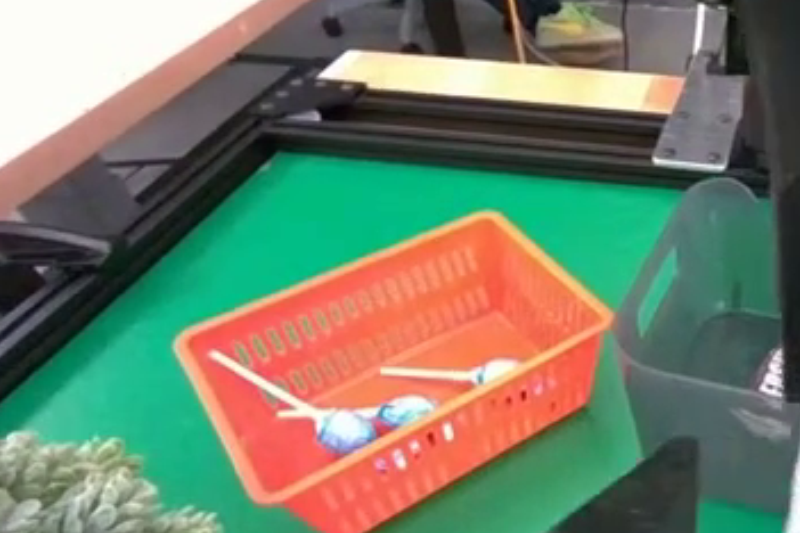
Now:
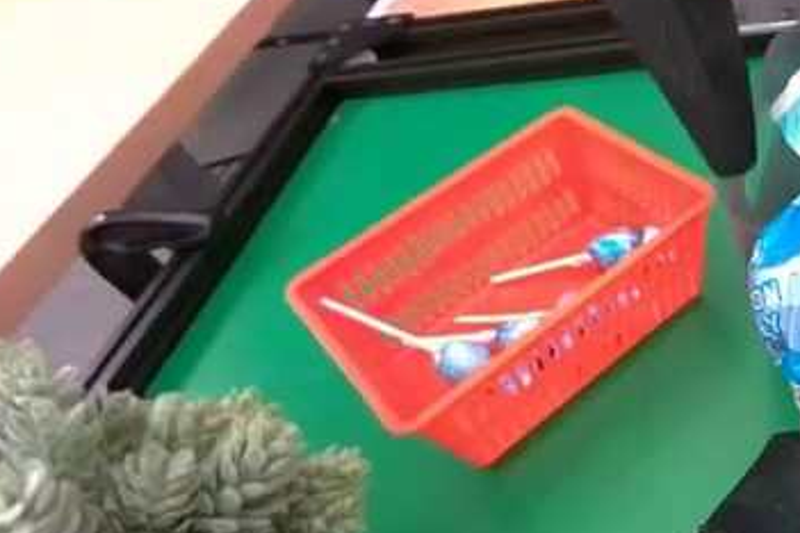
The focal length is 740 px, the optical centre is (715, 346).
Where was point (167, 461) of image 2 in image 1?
[11, 510]
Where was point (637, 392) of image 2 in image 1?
[507, 490]
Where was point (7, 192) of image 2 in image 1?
out of view
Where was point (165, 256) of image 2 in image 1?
[50, 274]
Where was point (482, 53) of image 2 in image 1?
[425, 136]
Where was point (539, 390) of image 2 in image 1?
[413, 476]
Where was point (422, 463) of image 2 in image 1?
[278, 531]
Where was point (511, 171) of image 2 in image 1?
[428, 261]
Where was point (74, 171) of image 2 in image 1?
out of view
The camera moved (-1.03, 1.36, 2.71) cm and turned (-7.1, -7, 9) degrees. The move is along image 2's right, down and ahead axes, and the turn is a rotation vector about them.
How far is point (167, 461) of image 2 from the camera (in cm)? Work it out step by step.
Same point in image 1: (11, 510)
Lens distortion: too large to triangulate
Depth ≈ 17.6 cm
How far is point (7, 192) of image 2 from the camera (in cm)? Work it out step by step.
Same point in image 1: out of view, so can't triangulate
Depth ≈ 47.3 cm
